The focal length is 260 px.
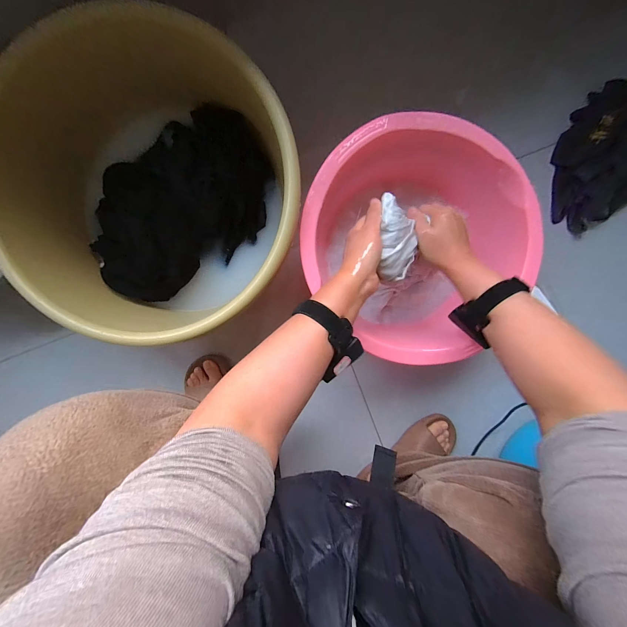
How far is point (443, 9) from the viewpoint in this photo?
0.58m

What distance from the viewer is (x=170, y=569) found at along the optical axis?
0.13m

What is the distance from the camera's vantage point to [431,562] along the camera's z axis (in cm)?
18.3

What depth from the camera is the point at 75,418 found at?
20.5 centimetres

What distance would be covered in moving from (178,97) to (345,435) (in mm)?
790

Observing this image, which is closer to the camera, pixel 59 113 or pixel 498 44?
pixel 59 113

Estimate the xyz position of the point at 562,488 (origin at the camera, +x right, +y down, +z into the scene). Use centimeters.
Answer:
(19.0, 13.3, 20.2)

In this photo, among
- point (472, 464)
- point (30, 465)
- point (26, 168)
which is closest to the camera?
point (30, 465)

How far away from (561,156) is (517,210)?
303 mm

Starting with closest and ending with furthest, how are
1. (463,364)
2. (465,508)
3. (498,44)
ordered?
(465,508) → (463,364) → (498,44)

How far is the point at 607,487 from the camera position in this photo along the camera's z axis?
0.579 feet

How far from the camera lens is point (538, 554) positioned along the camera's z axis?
8.64 inches

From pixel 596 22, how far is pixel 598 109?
3.440ft

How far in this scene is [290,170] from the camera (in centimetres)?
38.3

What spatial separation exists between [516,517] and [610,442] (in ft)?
0.35

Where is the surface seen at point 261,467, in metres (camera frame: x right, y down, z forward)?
(-0.042, 0.126, 0.216)

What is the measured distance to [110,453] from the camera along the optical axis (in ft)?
0.65

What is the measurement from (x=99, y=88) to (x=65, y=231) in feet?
0.84

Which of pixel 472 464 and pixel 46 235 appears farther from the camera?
pixel 46 235

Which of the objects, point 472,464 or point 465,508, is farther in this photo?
point 472,464

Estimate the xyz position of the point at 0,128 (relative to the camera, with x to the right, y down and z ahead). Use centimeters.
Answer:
(-46.6, -27.5, 39.3)

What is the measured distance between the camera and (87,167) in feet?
1.66

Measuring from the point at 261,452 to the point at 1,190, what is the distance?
22.64 inches
